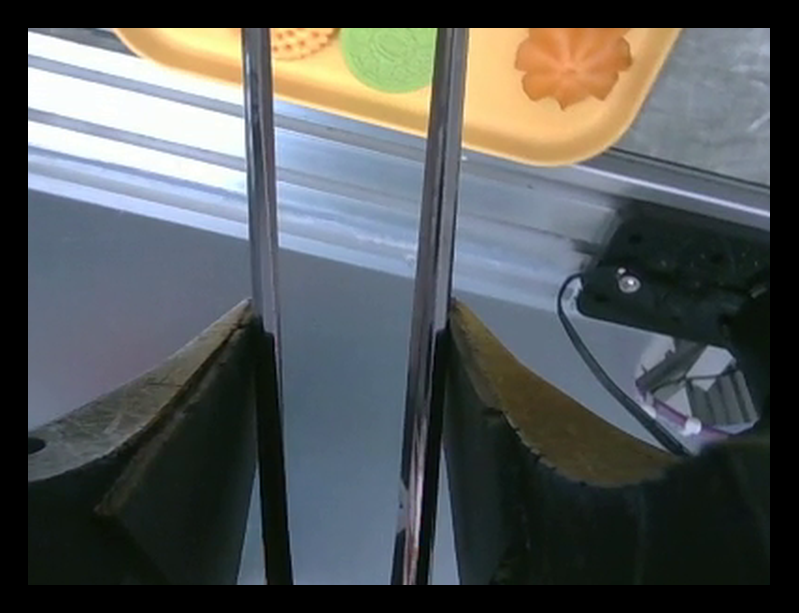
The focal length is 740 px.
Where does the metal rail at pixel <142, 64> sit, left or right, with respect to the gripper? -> left
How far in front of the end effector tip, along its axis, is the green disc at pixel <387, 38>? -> about 16.2 cm
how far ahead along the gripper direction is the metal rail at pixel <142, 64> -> about 17.9 cm
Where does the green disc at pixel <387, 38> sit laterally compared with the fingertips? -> right by 0.8 cm
